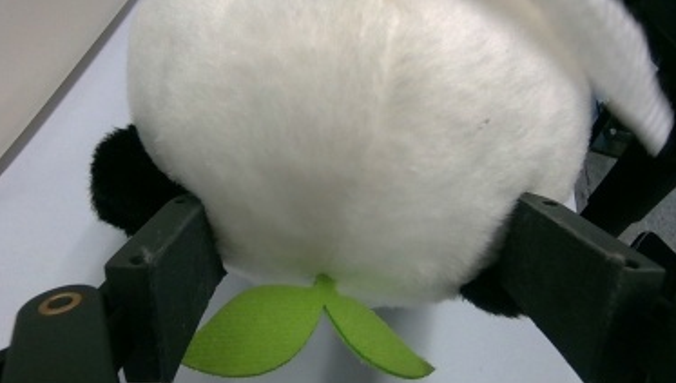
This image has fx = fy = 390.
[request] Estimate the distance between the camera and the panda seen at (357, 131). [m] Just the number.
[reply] 0.071
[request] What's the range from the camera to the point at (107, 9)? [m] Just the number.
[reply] 0.222
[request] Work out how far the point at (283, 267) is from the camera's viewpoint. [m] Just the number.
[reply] 0.092
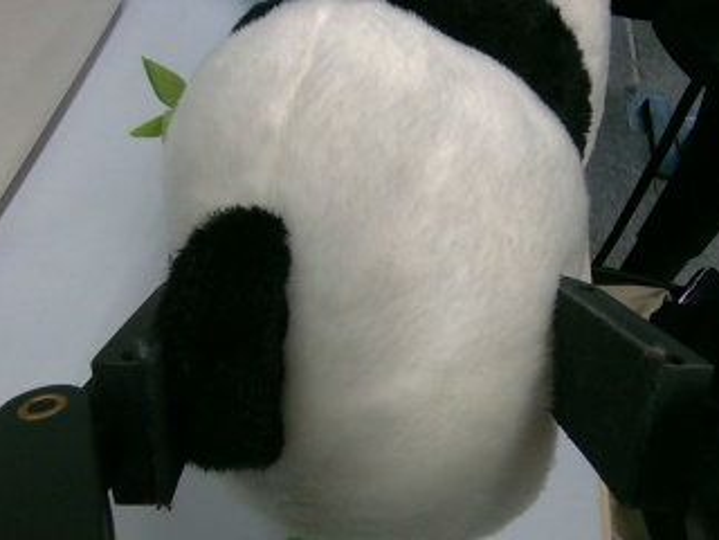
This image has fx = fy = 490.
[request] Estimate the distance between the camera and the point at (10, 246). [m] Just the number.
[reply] 0.211
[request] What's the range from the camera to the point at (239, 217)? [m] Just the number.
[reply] 0.070
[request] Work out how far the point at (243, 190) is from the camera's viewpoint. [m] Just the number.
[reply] 0.073
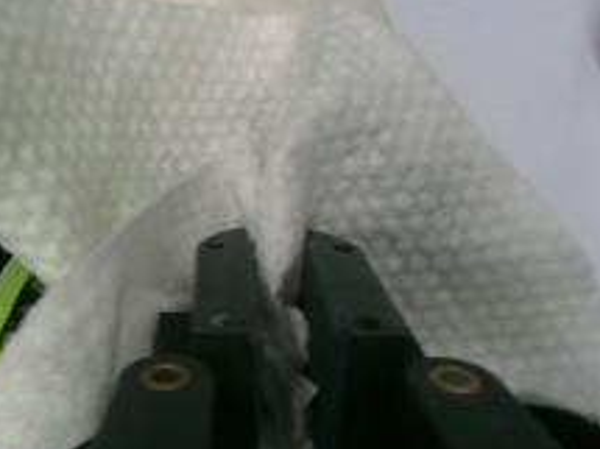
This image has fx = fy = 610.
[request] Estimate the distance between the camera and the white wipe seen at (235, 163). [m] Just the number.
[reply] 0.118
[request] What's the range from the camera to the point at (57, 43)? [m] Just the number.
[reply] 0.092
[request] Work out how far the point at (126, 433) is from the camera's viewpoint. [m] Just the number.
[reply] 0.058
